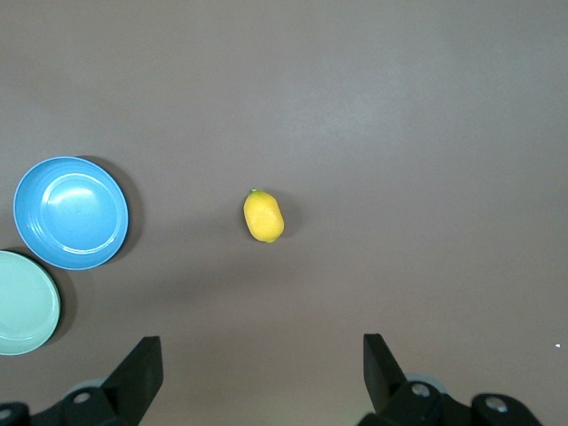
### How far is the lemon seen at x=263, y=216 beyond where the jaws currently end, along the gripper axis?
Approximately 38 centimetres.

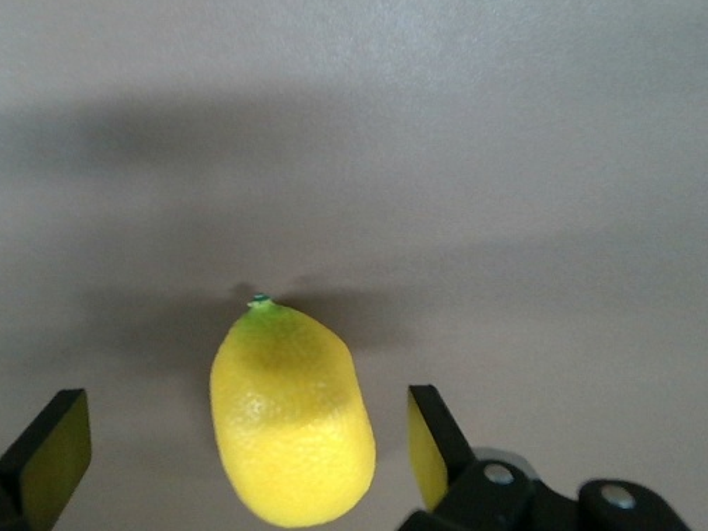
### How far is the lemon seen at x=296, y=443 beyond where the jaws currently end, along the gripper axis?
Approximately 2 centimetres.

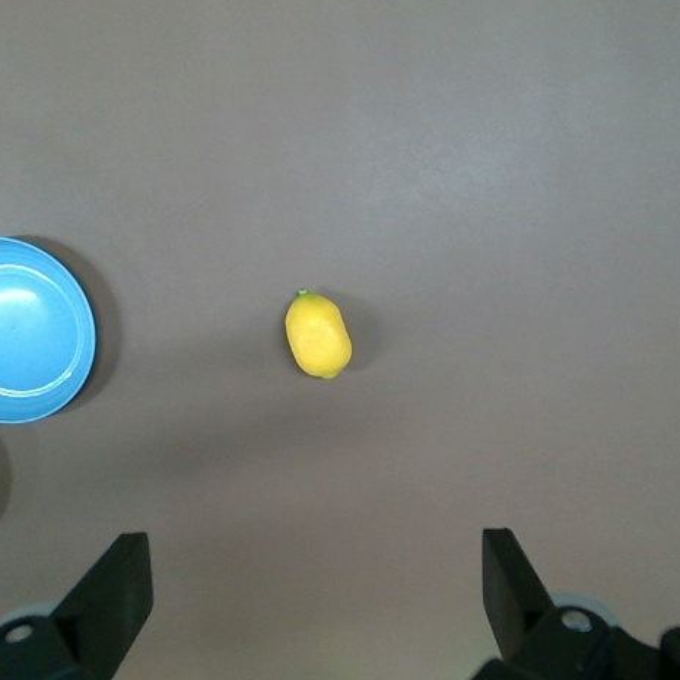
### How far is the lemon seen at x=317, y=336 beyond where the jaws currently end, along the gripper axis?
Approximately 38 centimetres.

